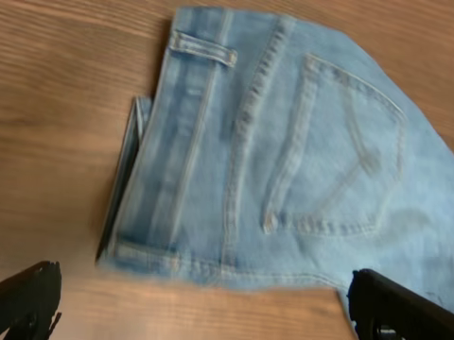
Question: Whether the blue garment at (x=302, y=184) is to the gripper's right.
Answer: Yes.

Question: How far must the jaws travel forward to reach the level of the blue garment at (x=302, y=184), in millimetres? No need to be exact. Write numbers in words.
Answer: One hundred forty-five millimetres.

